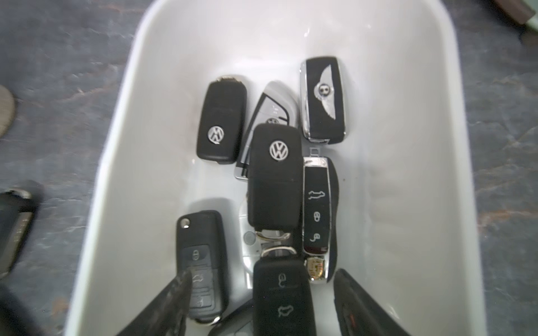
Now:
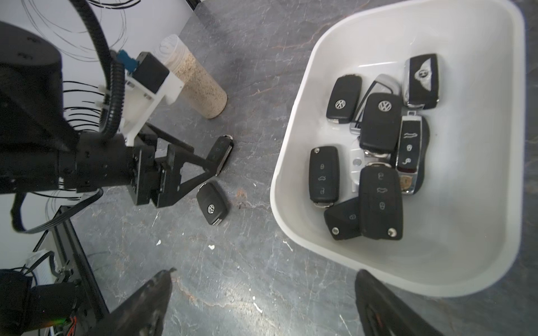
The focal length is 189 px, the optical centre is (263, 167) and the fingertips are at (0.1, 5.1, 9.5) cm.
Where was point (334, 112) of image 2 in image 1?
[208, 149]
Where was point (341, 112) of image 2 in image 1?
[219, 149]
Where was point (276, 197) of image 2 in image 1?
out of view
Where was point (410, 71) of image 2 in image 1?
[307, 82]
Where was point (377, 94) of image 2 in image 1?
[267, 126]
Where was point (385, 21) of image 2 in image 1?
out of view
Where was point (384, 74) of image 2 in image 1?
[277, 82]
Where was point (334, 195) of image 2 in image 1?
[221, 303]
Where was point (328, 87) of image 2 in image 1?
[196, 98]
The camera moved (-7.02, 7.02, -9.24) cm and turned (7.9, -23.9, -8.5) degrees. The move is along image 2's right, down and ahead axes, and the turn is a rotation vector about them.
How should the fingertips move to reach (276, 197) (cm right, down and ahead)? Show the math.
Same point in image 1: out of view, so can't triangulate
Depth: about 18.7 cm
Right of the camera: about 1.3 cm
Down from the camera: about 2.8 cm
From the fingertips = (right, down, depth) - fingertips = (1.3, 2.8, 18.7) - (0.1, 5.1, 9.5) = (1.2, -2.3, 9.2) cm
Between the fingers? no
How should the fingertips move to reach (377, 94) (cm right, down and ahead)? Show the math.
Same point in image 1: (267, 126)
Lens distortion: small
With the camera's turn undone = (267, 126) rotated by (-7.9, 23.9, 8.5) degrees = (355, 157)
Shift in y = 157 - 94 = 63 px
Pixels from centre = 157 - 167 = -10 px
Depth = (focal length * move down - pixels from centre * move ahead) / shift = (189 * 7.02 - (-10) * (-9.24)) / 63 = (1326.78 - 92.4) / 63 = 1234.38 / 63 = 19.6 cm
Right of the camera: about 11.9 cm
Down from the camera: about -7.1 cm
From the fingertips = (right, down, depth) - fingertips = (11.9, -7.1, 19.6) - (0.1, 5.1, 9.5) = (11.8, -12.2, 10.1) cm
Between the fingers? no
